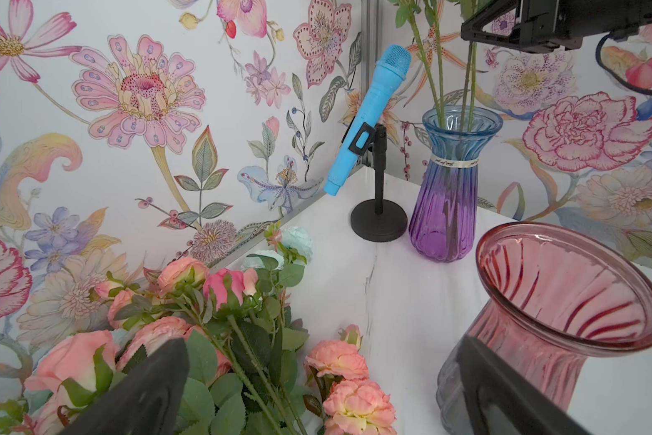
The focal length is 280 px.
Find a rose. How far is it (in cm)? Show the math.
Pixel: (334, 356)
Edges: (305, 359), (364, 359)
Size in the image = 364 − 305 = 59 px
Real size ≈ 6.4 cm
Distance from the camera = focal length × real size / size in the image = 280 × 6.4 / 59 = 30.4 cm
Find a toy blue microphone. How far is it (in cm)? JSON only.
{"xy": [392, 66], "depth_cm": 39.8}
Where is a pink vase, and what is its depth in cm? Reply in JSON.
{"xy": [573, 306], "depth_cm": 20.4}
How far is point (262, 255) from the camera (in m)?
0.42
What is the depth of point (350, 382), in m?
0.28
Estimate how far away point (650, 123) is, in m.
0.42
